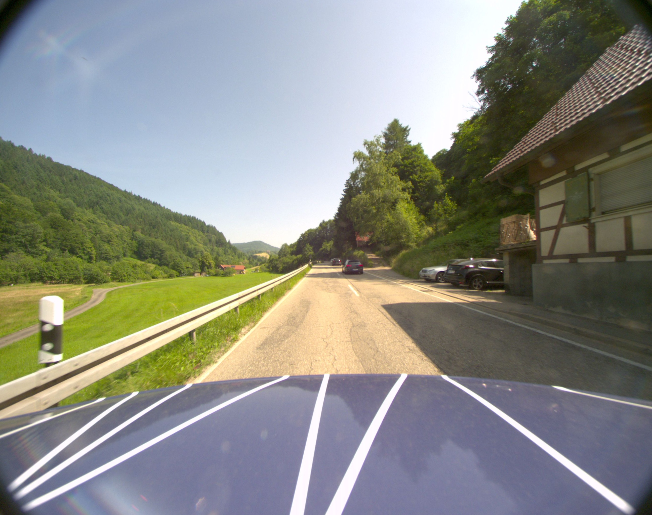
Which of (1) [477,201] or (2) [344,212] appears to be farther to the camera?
(2) [344,212]

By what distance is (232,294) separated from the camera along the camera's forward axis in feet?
206

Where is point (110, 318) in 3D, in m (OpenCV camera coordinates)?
(-37.88, 10.15, 39.93)

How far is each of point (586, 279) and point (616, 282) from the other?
53 centimetres

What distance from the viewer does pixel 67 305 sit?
52.0 m

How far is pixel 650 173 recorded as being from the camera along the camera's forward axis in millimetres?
4206

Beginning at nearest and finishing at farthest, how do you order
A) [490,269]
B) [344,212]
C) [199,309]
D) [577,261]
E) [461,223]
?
[577,261] → [490,269] → [461,223] → [199,309] → [344,212]

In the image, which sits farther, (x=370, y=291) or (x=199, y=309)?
(x=199, y=309)

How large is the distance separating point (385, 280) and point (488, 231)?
10067mm

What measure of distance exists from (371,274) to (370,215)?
15.9 meters

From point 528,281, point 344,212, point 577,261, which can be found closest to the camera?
point 577,261

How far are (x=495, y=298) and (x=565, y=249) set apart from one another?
16.8 feet

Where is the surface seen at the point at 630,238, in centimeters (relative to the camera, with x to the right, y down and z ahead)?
(586, -41, 442)

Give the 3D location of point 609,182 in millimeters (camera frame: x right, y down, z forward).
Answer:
(5896, -1614, 4780)

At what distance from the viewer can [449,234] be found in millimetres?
29969

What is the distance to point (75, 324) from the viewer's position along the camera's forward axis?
120 feet

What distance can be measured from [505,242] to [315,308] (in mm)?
8605

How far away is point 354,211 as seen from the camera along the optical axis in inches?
1706

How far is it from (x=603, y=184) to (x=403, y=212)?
2853cm

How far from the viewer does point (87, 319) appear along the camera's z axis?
39647 millimetres

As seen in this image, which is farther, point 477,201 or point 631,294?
point 477,201

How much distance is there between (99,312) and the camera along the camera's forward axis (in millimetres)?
45083

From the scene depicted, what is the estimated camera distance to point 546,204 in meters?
6.14
